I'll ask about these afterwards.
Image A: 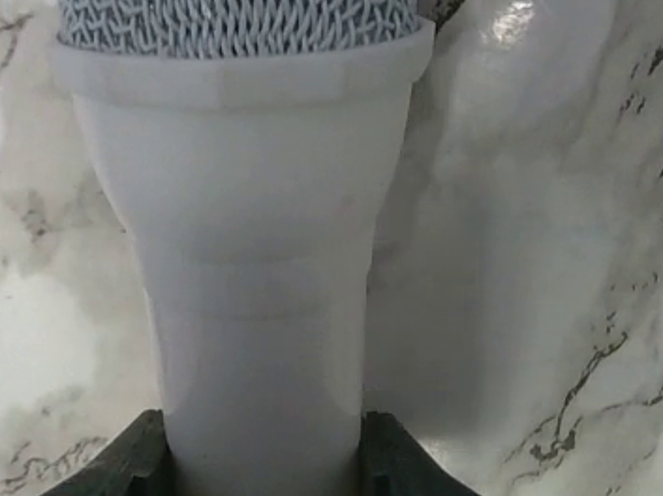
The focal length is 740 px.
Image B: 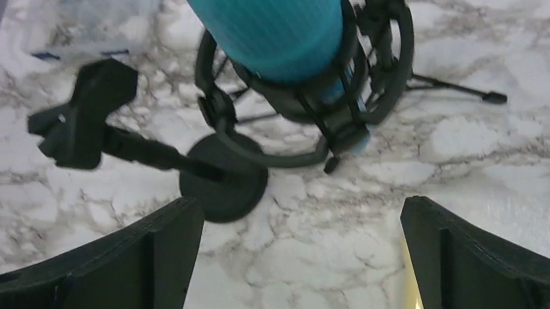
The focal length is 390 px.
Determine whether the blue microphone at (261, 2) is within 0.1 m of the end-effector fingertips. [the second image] Yes.
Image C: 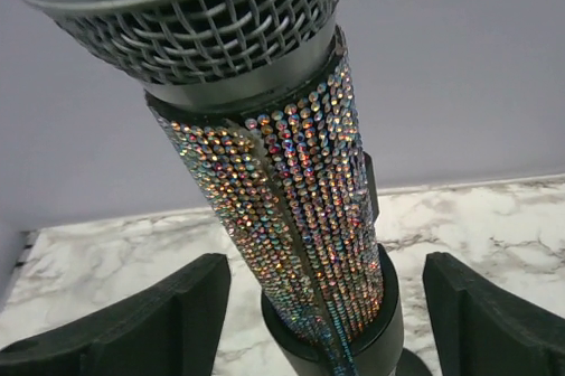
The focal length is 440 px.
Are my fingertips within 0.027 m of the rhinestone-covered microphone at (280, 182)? No.
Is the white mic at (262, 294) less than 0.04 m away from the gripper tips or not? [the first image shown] No.
